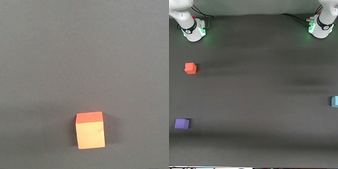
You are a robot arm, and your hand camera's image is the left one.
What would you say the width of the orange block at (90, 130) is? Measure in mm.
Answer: 61 millimeters.
